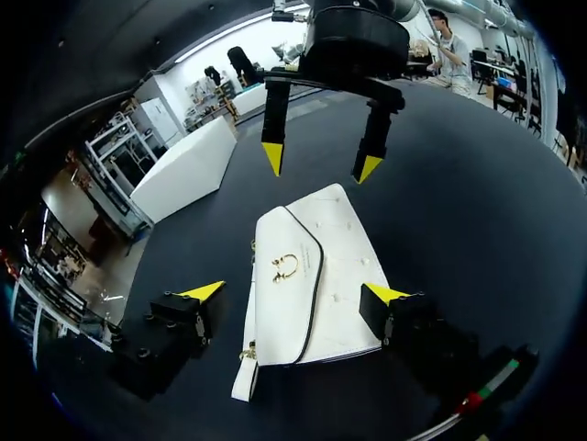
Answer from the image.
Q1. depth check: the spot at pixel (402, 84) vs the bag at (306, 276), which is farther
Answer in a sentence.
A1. The spot at pixel (402, 84) is farther.

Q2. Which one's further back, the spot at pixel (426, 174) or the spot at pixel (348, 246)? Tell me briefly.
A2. The spot at pixel (426, 174), by depth.

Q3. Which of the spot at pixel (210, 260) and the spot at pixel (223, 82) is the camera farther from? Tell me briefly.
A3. Farther: the spot at pixel (223, 82)

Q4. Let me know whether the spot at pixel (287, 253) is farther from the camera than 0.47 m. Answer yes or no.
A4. No

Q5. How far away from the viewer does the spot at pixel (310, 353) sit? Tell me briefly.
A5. Close to 0.134 m.

